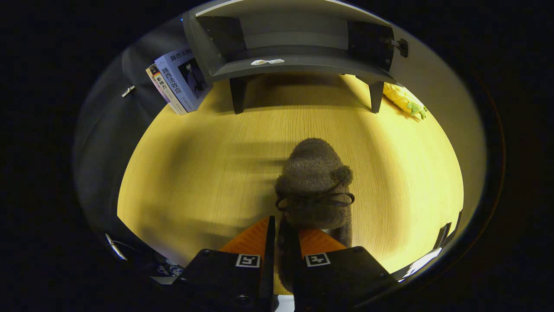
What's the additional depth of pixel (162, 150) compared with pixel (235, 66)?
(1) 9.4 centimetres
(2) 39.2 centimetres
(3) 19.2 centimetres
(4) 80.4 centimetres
(1) 9.4 centimetres
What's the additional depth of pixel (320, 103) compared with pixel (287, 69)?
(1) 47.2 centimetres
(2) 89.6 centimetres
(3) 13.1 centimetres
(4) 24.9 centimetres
(3) 13.1 centimetres
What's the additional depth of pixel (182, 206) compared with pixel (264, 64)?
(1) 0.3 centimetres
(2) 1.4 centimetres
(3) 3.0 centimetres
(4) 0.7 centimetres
(3) 3.0 centimetres
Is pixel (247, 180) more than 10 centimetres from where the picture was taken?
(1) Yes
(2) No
(1) Yes
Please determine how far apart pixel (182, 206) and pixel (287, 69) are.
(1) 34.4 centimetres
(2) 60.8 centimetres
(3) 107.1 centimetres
(1) 34.4 centimetres
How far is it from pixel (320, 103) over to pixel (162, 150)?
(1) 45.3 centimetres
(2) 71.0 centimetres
(1) 45.3 centimetres
